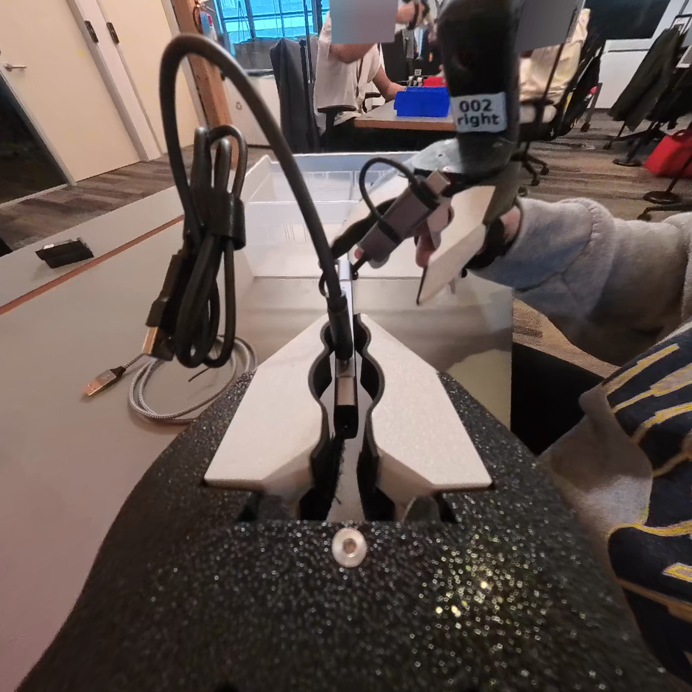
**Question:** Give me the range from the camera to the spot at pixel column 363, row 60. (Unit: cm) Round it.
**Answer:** Maybe 167cm.

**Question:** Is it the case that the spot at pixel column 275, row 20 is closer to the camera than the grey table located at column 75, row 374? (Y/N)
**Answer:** N.

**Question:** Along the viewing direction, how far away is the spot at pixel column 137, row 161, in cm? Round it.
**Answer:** Its depth is about 367cm.

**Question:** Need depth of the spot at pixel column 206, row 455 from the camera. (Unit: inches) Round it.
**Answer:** 3in or so.

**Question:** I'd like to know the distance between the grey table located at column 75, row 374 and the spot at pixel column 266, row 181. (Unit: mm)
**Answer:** It comes to 368mm.

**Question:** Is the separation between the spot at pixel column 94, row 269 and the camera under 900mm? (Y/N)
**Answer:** Y.

